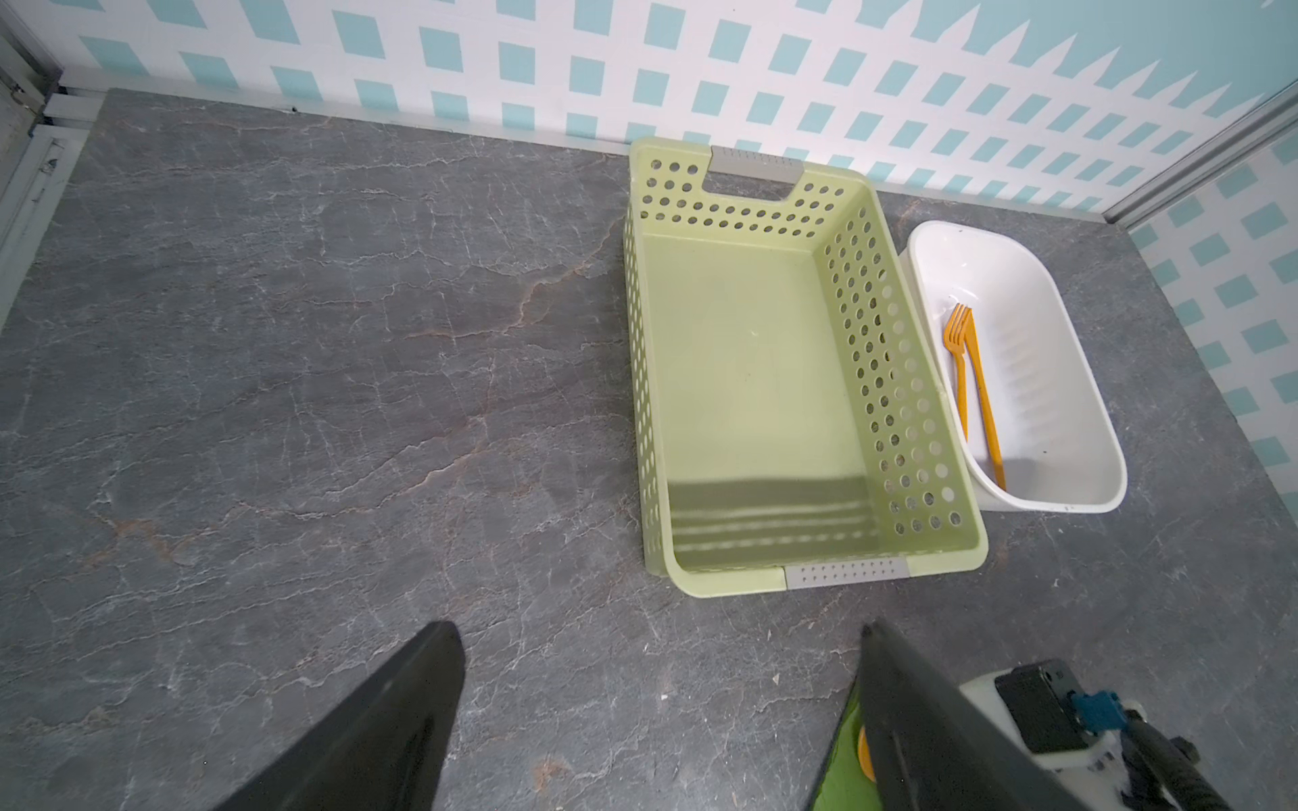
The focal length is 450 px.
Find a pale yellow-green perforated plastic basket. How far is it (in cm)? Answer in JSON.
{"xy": [804, 480], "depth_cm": 35.5}
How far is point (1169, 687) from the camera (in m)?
0.38
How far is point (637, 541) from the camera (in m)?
0.31
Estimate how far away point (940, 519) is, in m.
0.31
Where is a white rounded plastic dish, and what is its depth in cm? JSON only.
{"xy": [1061, 451], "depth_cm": 40.3}
